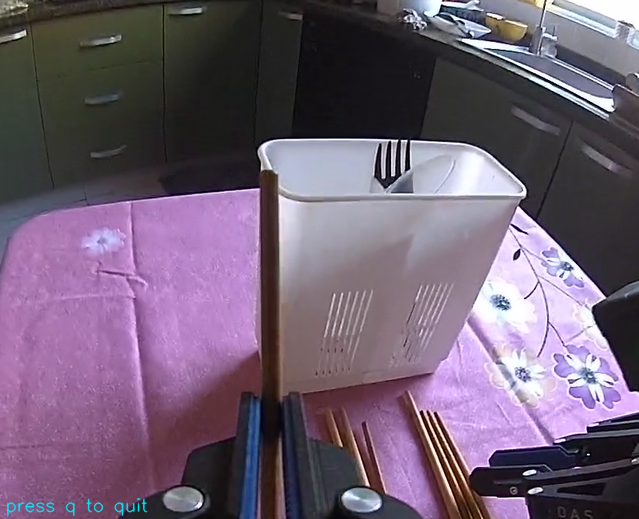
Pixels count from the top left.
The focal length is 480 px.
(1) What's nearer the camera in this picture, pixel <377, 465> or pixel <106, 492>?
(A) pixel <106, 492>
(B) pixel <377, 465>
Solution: (A) pixel <106, 492>
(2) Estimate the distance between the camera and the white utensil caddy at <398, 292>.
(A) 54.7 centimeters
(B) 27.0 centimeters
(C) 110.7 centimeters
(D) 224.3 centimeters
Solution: (B) 27.0 centimeters
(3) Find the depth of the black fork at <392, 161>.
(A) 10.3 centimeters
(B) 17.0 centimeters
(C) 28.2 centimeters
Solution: (C) 28.2 centimeters
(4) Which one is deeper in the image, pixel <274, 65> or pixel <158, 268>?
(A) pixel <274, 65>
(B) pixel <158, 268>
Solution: (A) pixel <274, 65>
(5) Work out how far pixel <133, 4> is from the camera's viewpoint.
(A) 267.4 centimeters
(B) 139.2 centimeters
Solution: (B) 139.2 centimeters
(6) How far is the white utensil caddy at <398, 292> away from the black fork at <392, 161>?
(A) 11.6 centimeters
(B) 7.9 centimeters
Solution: (B) 7.9 centimeters
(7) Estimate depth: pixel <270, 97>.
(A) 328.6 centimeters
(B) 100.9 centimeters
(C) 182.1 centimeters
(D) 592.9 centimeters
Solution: (C) 182.1 centimeters
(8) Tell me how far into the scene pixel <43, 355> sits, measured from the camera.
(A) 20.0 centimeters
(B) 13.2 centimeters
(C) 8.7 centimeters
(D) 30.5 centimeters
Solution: (D) 30.5 centimeters
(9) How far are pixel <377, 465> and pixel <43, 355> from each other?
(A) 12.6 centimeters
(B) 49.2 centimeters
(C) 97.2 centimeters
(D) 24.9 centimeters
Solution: (D) 24.9 centimeters
